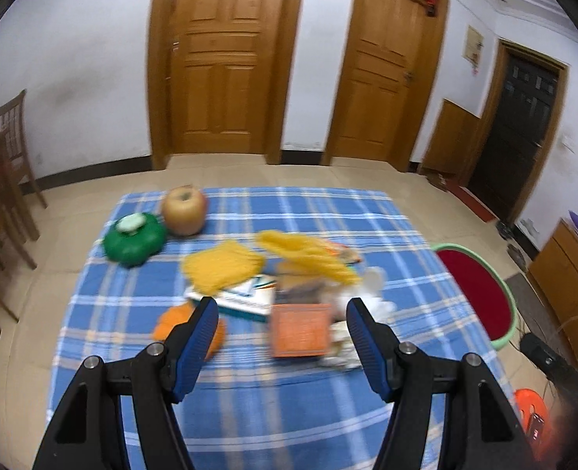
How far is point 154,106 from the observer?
4.153 ft

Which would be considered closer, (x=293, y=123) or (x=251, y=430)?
(x=251, y=430)

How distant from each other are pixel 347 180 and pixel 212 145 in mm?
1132

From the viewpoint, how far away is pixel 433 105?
173.5 cm

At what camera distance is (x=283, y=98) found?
1.49m

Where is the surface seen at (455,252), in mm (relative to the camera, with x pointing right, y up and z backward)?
(355, -36, -421)

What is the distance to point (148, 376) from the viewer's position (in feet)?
0.18

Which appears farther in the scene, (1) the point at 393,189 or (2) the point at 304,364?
(1) the point at 393,189

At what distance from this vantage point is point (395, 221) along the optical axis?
16.54 inches

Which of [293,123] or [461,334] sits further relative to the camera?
[293,123]

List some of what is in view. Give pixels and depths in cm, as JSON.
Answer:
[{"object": "apple", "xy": [183, 210], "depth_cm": 28.4}, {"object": "blue plaid tablecloth", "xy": [288, 403], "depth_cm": 17.2}, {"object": "green lidded container", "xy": [134, 243], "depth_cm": 25.7}, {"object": "orange carton", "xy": [300, 330], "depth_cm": 18.3}]

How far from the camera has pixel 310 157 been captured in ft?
6.12

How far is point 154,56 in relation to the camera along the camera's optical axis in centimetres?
102.4

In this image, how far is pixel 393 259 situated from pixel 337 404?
229 mm

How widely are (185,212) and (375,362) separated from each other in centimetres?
27.7

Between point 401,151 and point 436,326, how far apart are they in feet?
7.56

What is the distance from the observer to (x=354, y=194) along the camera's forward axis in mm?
474

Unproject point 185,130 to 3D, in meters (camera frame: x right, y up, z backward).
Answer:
(-0.837, 0.850, -1.688)
